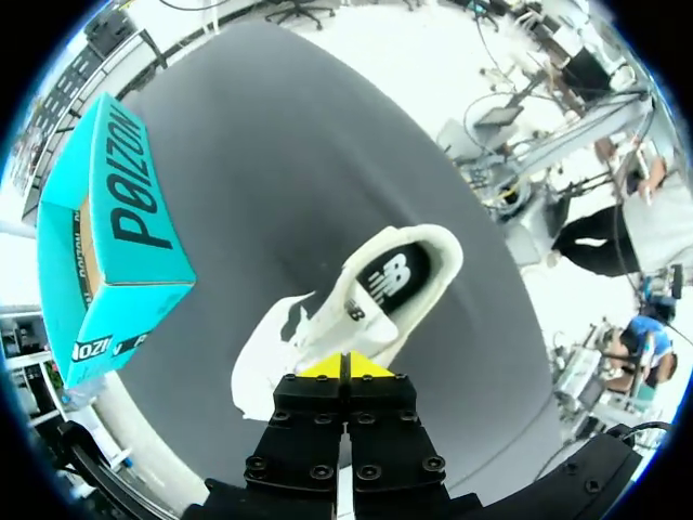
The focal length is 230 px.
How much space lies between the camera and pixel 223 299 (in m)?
0.258

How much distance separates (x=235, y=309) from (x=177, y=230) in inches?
5.87

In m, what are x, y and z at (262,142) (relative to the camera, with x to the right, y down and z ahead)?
(-0.121, -0.175, 0.273)

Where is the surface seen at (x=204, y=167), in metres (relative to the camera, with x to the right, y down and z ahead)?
(-0.213, -0.147, 0.266)

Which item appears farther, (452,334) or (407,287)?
(452,334)

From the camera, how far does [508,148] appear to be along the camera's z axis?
2.747ft

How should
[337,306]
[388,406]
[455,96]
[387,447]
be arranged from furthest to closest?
[455,96], [337,306], [388,406], [387,447]

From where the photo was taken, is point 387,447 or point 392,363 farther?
point 392,363

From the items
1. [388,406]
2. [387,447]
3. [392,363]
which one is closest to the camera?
[387,447]

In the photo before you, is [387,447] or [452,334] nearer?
[387,447]

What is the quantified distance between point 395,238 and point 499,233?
0.210m

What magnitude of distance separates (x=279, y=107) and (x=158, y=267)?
0.920 feet

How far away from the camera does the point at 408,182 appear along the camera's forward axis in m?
0.281

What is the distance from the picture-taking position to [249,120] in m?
0.274

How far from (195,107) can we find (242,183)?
8.90 inches

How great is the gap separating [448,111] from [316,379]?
5.323ft

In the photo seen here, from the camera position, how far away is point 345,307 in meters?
0.172

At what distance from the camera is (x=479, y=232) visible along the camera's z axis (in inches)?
11.18

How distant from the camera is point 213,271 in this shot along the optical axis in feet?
0.851

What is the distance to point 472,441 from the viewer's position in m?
0.265

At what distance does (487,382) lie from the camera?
272mm

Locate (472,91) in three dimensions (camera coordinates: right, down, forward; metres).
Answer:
(0.949, -1.339, 1.168)

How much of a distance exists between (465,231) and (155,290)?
1.268 feet
